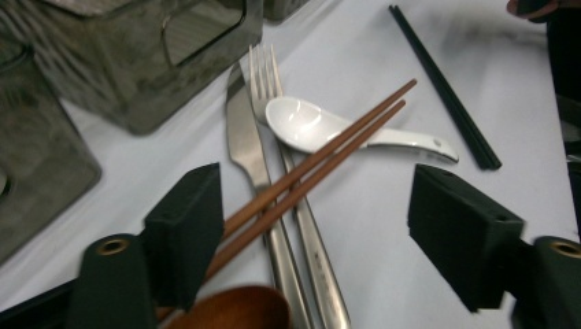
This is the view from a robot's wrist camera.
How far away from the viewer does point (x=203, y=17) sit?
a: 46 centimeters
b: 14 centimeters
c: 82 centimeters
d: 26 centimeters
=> d
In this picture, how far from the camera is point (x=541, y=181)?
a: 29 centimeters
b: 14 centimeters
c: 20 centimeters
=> c
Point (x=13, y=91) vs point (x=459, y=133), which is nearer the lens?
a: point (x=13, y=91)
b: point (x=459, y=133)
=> a
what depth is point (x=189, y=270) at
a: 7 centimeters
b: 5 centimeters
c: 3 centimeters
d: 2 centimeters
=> a
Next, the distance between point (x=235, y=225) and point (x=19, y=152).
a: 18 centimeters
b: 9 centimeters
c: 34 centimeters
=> b
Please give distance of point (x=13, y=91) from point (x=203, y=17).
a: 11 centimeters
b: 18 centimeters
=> b
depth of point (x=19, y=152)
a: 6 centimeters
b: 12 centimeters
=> b
